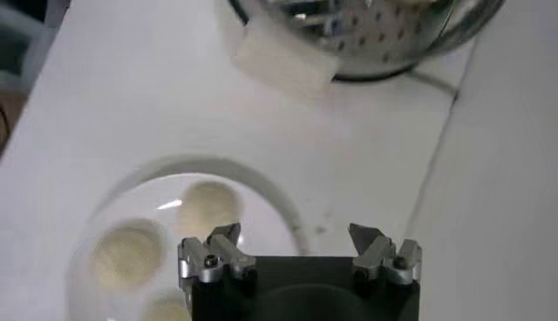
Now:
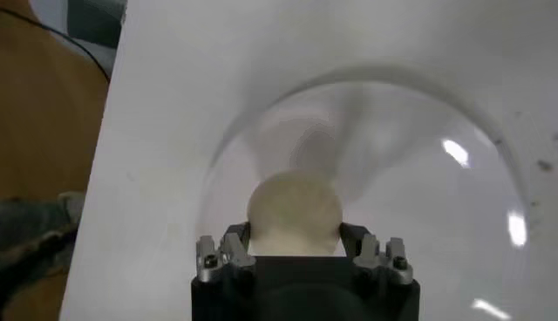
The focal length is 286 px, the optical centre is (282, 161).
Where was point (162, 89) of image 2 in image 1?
[61, 164]
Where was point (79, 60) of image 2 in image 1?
out of view
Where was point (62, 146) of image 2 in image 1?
out of view
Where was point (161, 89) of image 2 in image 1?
[60, 164]
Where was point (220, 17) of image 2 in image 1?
[114, 115]
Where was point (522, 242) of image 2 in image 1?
hidden
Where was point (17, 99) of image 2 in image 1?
out of view
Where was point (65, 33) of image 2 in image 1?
out of view
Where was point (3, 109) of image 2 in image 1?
out of view
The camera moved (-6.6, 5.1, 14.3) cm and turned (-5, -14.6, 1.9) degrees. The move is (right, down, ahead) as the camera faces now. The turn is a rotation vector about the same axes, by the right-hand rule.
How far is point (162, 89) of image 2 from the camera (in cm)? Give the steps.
Match in image 1: (61, 164)
Lens distortion: small
Without the rotation = (61, 164) rotated by (5, 14.6, -1.9) degrees = (160, 145)
Parallax in y = 145 - 89 = 56 px
Pixels from centre = 145 - 161 = -16 px
Depth = (focal length * move down - pixels from centre * move ahead) / parallax = (286 * 5.1 - (-16) * 14.3) / 56 = (1458.6 - (-228.8)) / 56 = 1687.4 / 56 = 30.1 cm
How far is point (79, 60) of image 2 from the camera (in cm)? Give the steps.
Match in image 1: out of view, so can't triangulate
Depth ≈ 107.0 cm
